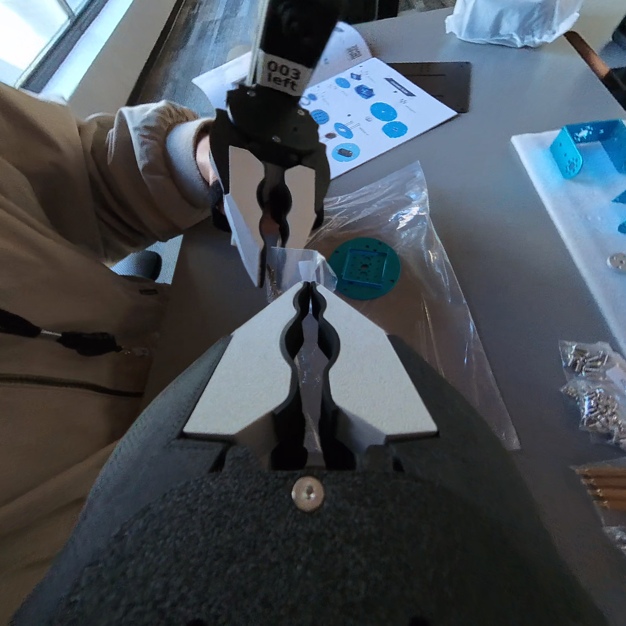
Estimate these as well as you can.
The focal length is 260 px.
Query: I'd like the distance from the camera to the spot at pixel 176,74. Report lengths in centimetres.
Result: 215.5cm
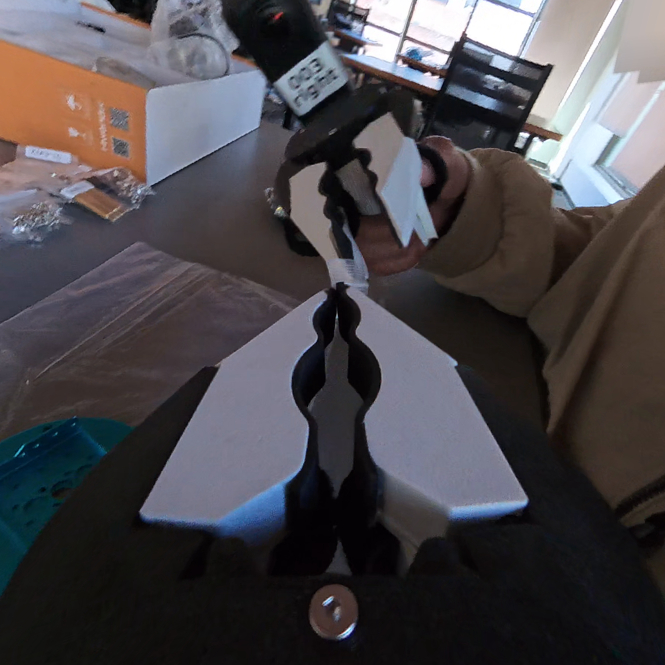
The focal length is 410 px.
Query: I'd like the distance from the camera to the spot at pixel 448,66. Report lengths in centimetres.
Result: 191.3cm
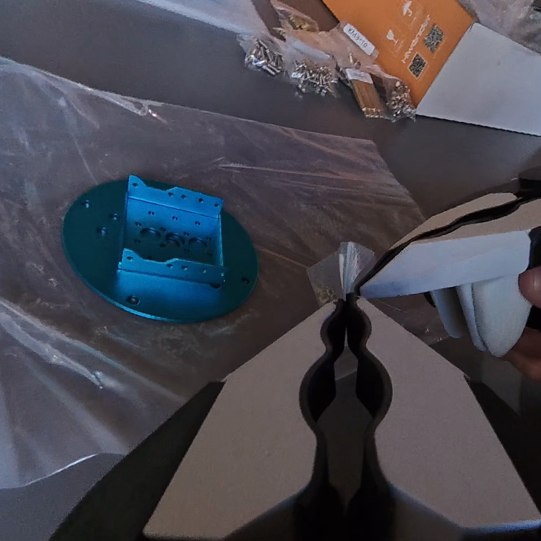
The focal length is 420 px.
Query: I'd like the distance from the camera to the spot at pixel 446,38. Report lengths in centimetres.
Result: 37.7cm
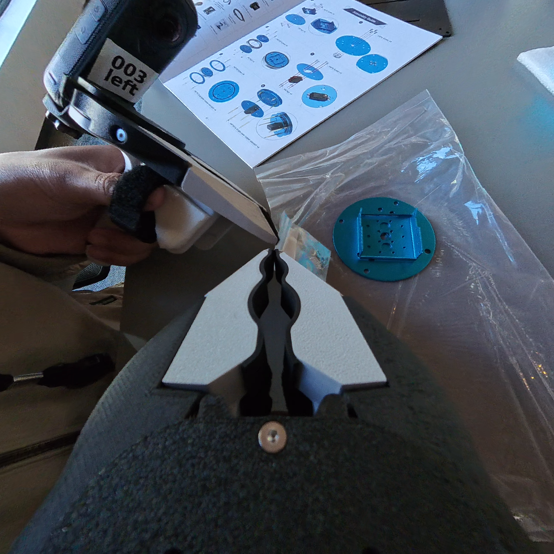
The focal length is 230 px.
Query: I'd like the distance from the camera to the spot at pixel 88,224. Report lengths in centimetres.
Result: 17.9cm
